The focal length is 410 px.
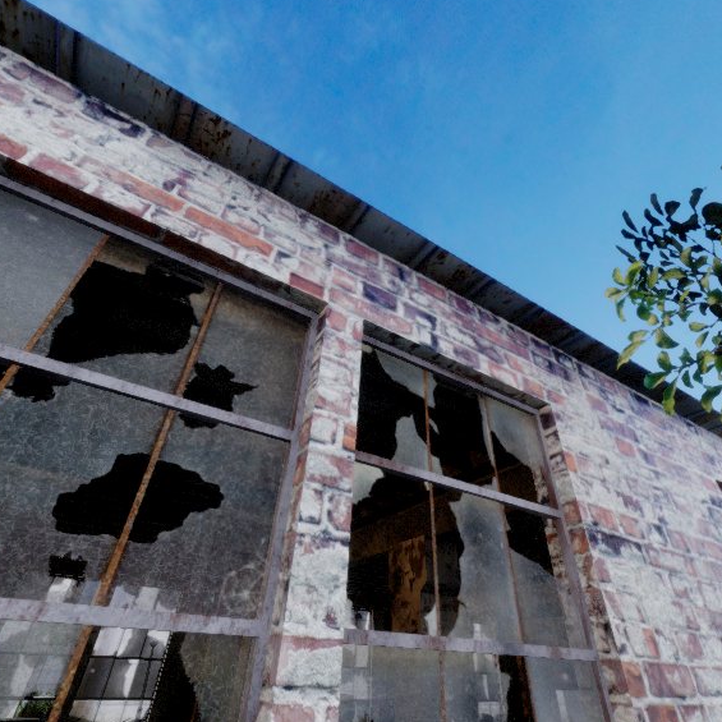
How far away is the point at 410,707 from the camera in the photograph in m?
4.69

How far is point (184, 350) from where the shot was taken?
3398 mm

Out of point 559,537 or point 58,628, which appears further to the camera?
point 58,628

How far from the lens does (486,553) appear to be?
8583 mm

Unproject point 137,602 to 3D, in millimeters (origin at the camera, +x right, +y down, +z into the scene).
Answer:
(-10038, 10845, 19121)

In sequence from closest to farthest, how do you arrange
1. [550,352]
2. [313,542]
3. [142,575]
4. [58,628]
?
1. [313,542]
2. [550,352]
3. [142,575]
4. [58,628]

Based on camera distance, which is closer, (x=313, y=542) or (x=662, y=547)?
(x=313, y=542)

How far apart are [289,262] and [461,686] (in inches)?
517

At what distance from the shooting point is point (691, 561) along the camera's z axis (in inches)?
123

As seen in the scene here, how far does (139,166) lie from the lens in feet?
7.08

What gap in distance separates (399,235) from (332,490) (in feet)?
5.97

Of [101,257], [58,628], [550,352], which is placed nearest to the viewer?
[101,257]

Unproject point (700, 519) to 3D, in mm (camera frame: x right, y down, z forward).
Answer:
(3016, 1400, 3567)

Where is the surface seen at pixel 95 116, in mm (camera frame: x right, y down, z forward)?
(-1399, -1290, 2166)

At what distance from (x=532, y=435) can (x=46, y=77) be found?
3.79 metres

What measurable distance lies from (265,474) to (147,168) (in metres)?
4.45

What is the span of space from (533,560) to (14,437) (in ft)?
26.4

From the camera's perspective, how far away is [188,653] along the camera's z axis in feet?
36.6

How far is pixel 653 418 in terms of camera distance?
13.6ft

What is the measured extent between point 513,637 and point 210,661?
39.3 ft

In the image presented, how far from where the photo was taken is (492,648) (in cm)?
199

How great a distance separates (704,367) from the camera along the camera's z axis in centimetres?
236

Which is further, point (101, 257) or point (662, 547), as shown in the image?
point (662, 547)
